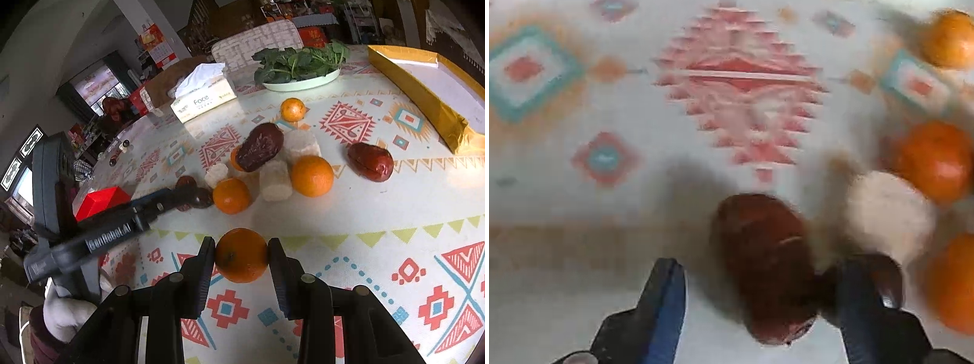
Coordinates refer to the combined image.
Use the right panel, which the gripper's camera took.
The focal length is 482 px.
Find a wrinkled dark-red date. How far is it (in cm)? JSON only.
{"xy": [768, 265], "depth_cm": 11.5}
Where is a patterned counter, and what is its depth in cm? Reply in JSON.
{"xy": [529, 89], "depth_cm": 16.8}
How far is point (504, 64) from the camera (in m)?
0.172
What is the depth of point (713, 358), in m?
0.126
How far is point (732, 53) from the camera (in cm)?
20.8
